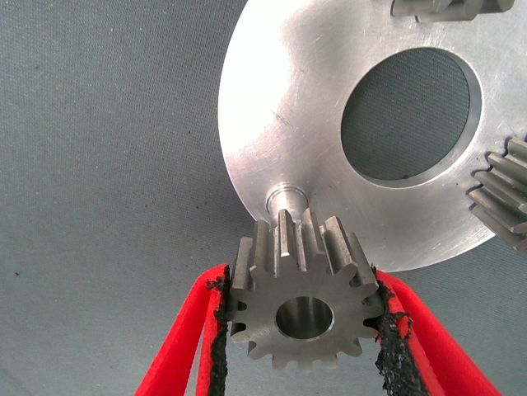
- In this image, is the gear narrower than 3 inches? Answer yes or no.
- Yes.
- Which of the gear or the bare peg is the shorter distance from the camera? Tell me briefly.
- Closer: the gear
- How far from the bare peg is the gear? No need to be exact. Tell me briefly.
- Somewhere around 2 inches.
